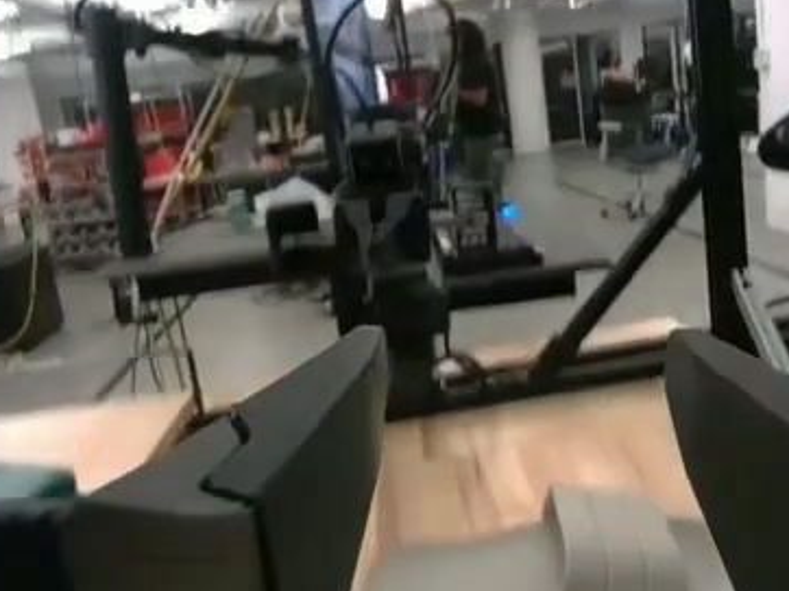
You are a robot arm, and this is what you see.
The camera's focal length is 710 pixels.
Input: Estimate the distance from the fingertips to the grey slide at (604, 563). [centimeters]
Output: 35.4
